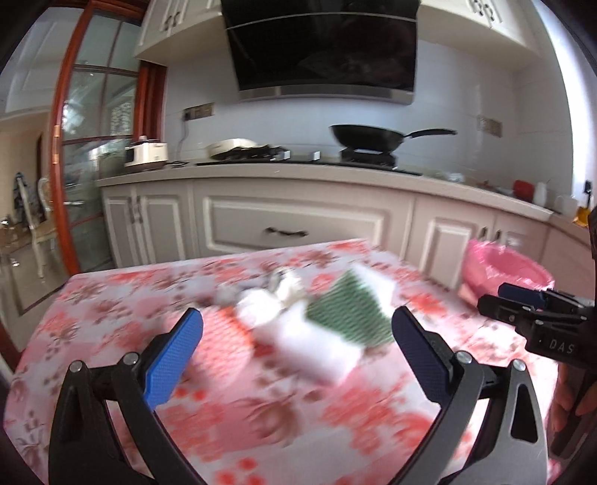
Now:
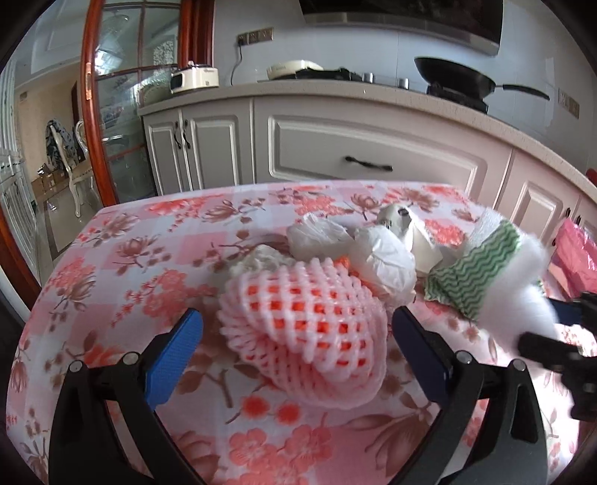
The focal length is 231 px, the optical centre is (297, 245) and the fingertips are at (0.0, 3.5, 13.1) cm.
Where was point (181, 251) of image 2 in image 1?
[138, 309]
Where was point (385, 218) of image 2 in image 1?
[268, 281]
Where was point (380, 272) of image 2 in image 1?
[241, 317]
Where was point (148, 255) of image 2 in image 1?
[116, 311]
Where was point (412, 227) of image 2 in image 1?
[284, 284]
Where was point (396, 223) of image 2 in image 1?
[271, 284]
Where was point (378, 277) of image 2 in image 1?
[241, 320]
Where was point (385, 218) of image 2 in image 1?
[268, 280]
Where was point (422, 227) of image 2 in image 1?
[293, 283]
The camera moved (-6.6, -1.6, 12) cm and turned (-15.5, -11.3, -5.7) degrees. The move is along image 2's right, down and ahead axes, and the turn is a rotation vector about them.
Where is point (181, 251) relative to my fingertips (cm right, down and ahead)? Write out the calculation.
Same point in image 1: (138, 309)
Lens distortion: too large to triangulate
Depth ~ 24.0 cm
Right of the camera ~ -13.2 cm
Down from the camera ~ 0.6 cm
From the fingertips = (right, down, depth) - fingertips = (-13.2, 0.6, 24.0) - (0.0, 3.5, 13.1) = (-13.2, -2.9, 10.9) cm
Between the fingers? no
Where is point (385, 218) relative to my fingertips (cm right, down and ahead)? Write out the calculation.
Same point in image 1: (268, 281)
Lens distortion: too large to triangulate
Depth ~ 22.4 cm
Right of the camera ~ 9.1 cm
Down from the camera ~ -2.8 cm
From the fingertips = (right, down, depth) - fingertips = (9.1, -2.8, 22.4) - (0.0, 3.5, 13.1) = (9.1, -6.3, 9.3) cm
Between the fingers? no
